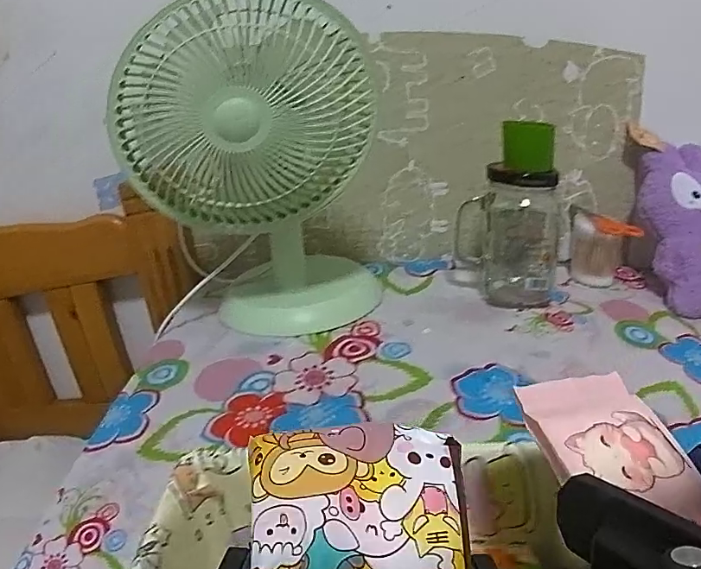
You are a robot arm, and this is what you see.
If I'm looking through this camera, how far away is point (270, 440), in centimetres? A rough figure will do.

The depth is 12 cm.

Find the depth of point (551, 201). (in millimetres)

Approximately 488 mm.

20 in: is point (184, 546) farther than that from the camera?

No

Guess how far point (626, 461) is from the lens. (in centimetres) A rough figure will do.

The depth is 12 cm.

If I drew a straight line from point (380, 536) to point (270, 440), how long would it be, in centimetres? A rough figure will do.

Roughly 4 cm in a straight line.

